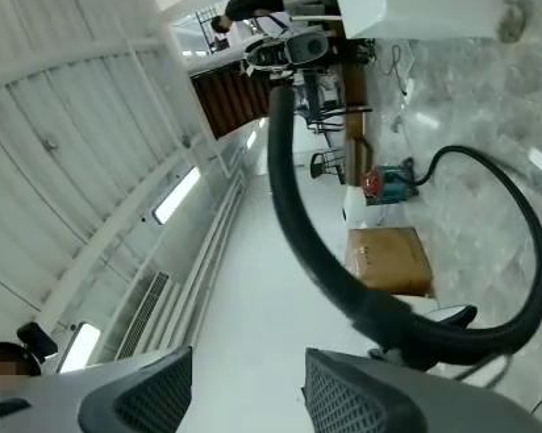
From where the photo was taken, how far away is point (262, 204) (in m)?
4.194

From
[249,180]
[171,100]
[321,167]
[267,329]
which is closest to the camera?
[267,329]

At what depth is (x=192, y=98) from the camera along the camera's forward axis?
3.085 metres

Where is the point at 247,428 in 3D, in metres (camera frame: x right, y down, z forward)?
(-0.157, 2.072, 1.293)

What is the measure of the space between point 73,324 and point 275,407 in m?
2.102

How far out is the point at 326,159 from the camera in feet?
14.030

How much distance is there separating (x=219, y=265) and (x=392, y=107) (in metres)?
3.184

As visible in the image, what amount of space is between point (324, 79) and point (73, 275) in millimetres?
4502

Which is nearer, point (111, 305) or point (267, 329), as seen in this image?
point (111, 305)

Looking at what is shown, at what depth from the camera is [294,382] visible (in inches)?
63.89

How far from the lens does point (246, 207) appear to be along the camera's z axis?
4.272m

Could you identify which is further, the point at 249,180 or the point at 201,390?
the point at 249,180

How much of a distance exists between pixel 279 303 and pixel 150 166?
2489 millimetres

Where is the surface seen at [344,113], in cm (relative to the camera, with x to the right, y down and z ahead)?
(104.6, -146.8, 271.9)

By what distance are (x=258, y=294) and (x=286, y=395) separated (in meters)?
1.320

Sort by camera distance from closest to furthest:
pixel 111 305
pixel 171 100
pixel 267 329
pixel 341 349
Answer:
pixel 111 305, pixel 341 349, pixel 267 329, pixel 171 100

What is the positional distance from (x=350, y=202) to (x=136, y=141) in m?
2.965

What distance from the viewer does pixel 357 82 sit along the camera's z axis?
8.874 feet

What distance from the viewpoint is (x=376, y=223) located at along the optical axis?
289.9 centimetres

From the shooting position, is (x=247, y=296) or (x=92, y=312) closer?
(x=92, y=312)

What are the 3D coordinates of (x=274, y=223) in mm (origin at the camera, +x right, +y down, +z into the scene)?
(63, 117, 3650)

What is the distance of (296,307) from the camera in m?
2.303

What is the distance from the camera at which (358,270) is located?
1555 millimetres
